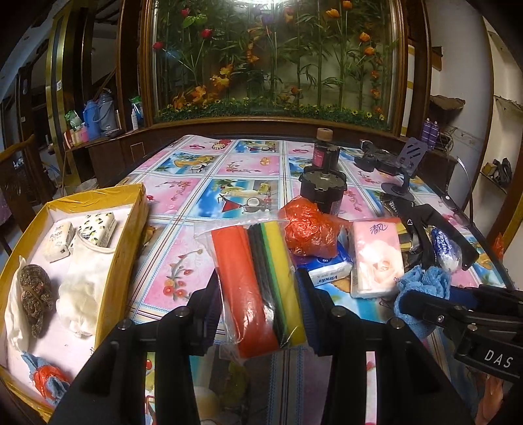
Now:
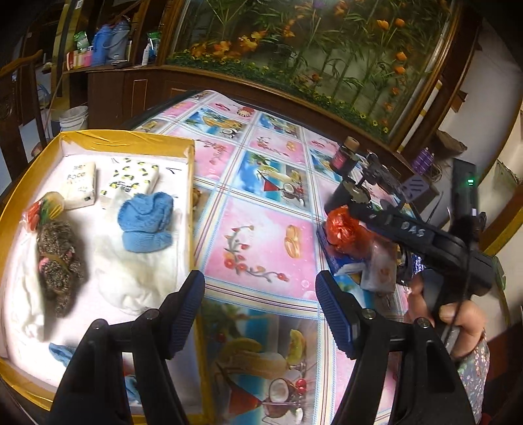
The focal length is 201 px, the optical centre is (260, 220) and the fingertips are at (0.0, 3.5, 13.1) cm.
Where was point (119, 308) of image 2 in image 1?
[69, 331]
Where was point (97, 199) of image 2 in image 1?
[71, 251]
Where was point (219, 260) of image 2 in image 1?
[158, 288]
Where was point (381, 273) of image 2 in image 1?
[376, 268]
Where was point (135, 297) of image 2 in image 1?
[75, 321]
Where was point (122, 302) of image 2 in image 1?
[69, 325]
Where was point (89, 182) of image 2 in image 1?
[64, 238]
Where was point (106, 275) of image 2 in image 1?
[59, 302]
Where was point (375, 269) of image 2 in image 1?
[364, 265]
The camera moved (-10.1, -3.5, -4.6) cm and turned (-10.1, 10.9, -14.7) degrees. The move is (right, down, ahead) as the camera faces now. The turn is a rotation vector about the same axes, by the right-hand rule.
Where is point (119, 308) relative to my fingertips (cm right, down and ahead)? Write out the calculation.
In image 1: (69, 331)
Lens distortion: too large to triangulate
Depth by eye ≈ 12.2 cm
Right of the camera ≈ -11.4 cm
Down from the camera ≈ 7.2 cm
Offset = (right, down, depth) - fingertips = (-11.4, 7.2, 12.2) - (0.0, 3.5, 13.1) = (-11.4, 3.7, -0.9) cm
Is that point where the fingertips would close? no
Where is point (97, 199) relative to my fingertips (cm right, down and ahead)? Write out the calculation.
In image 1: (71, 251)
Lens distortion: too large to triangulate
Depth by eye ≈ 18.0 cm
Right of the camera ≈ -19.4 cm
Down from the camera ≈ -2.4 cm
Offset = (right, down, depth) - fingertips = (-19.4, -2.4, 18.0) - (0.0, 3.5, 13.1) = (-19.4, -5.9, 4.9) cm
Is that point where the fingertips would close? no
